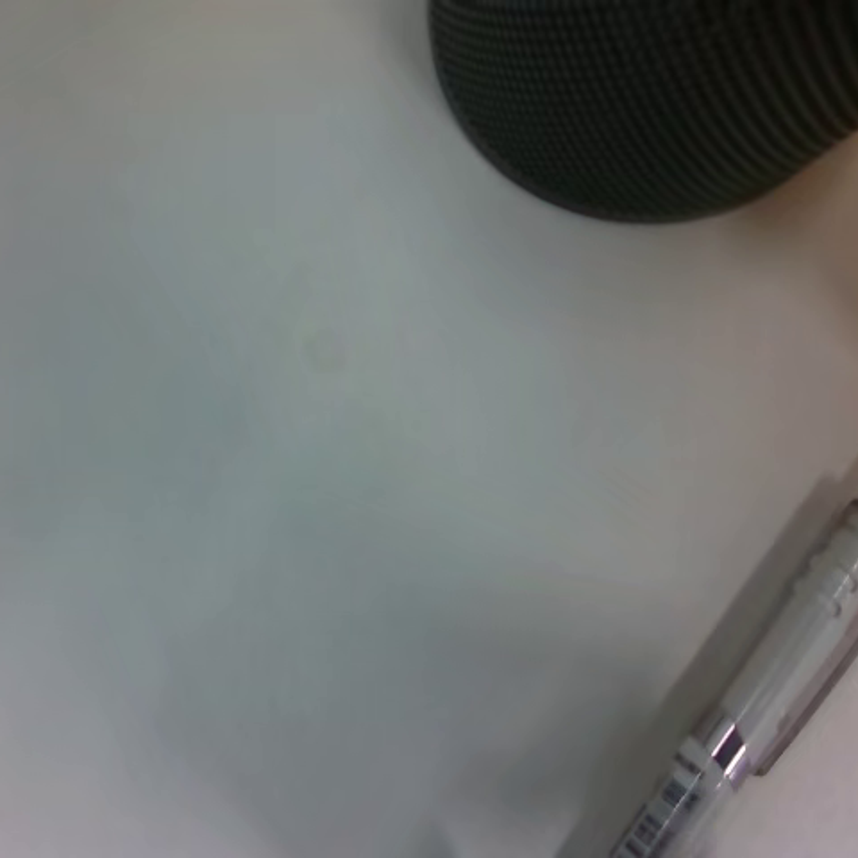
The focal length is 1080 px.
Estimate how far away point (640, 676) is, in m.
0.19
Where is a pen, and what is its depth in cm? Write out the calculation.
Location: (790, 687)
Endpoints: (748, 659), (815, 705)
Size in pixels = √((815 - 748)² + (705 - 659)²) = 81 px
Physical size ≈ 1.4 cm
Distance = focal length · physical size / size in pixels = 1080 · 1.4 / 81 = 18.7 cm
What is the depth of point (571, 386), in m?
0.19
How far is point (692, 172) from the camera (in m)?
0.17
